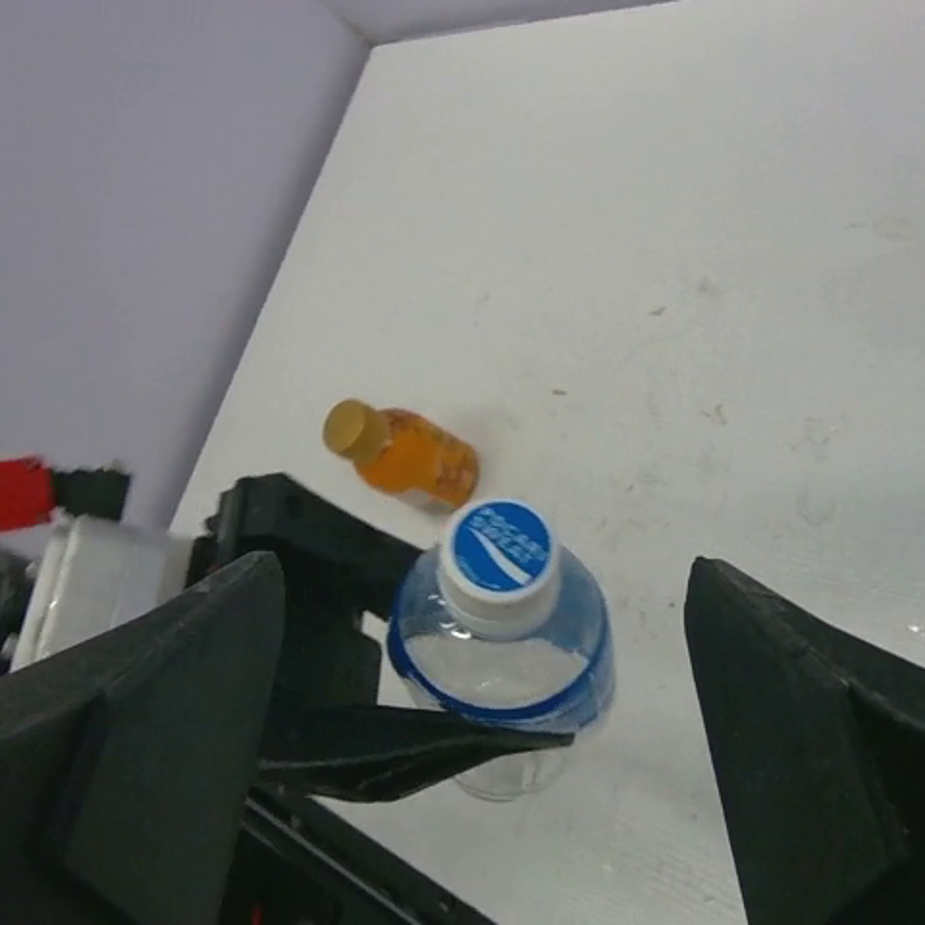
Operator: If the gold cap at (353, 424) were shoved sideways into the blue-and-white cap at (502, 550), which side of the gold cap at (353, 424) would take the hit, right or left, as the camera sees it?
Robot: right
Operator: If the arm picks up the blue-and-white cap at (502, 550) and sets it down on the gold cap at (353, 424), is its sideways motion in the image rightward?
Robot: no
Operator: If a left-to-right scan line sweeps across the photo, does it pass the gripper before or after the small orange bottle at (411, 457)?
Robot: after
